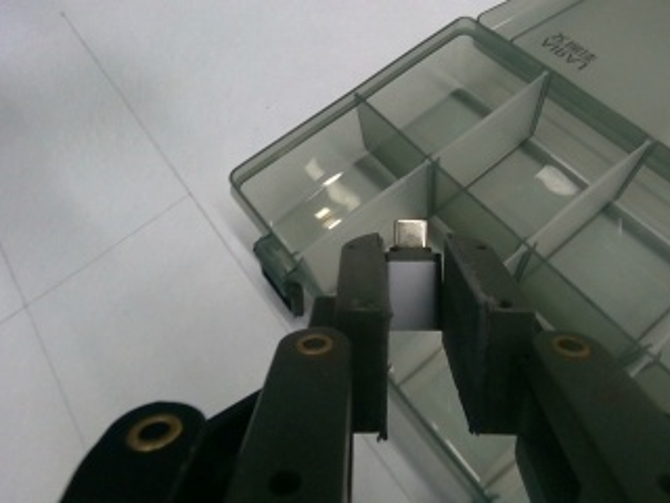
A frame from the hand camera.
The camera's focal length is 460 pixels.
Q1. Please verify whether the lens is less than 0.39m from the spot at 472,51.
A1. Yes.

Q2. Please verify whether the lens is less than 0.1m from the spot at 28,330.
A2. No.

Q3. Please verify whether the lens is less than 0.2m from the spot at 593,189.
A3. Yes.

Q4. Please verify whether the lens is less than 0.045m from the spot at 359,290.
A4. No.

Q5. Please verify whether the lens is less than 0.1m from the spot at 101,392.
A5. No.

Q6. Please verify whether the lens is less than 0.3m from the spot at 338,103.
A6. Yes.

